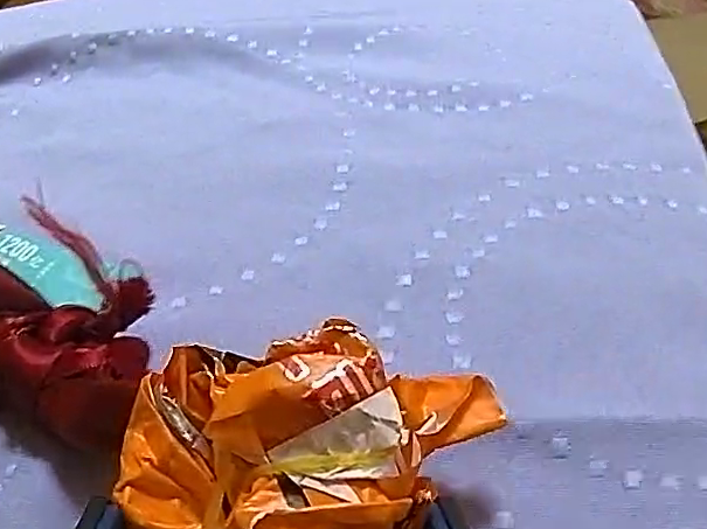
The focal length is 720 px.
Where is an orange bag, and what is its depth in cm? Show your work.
Position in the image: (269, 478)
Endpoints: (117, 503), (450, 444)
Span in pixels = sqrt((450 - 117)^2 + (503 - 444)^2) = 338 px
Real span ≈ 5.4 cm
Depth = focal length * real span / span in pixels = 720 * 5.4 / 338 = 11.5 cm
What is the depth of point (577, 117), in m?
0.203
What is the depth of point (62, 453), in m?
0.153
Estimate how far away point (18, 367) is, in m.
0.149
